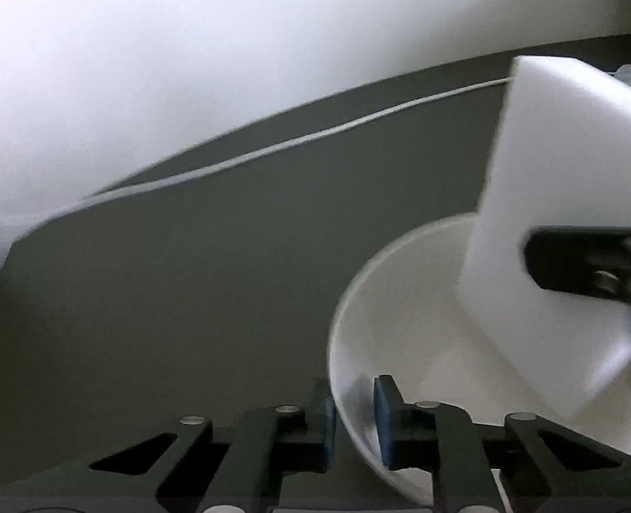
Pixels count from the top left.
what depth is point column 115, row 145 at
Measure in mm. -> 537
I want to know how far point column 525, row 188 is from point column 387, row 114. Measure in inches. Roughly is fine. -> 12
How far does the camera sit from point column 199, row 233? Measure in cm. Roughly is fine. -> 39
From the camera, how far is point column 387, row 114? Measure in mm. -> 443
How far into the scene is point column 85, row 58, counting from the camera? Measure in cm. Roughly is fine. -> 45
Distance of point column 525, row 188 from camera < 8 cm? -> no
